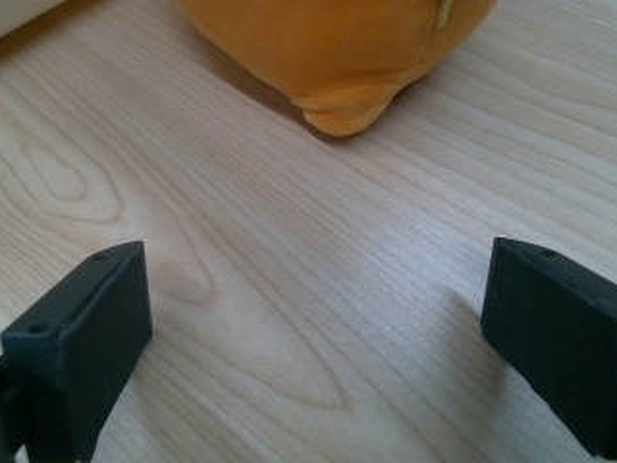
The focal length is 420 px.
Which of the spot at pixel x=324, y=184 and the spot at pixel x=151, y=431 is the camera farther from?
The spot at pixel x=324, y=184.
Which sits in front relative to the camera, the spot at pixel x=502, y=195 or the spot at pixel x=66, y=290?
The spot at pixel x=66, y=290.
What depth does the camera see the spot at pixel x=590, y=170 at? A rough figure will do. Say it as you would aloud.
Five inches.
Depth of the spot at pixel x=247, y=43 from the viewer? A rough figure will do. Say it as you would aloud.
Four inches.
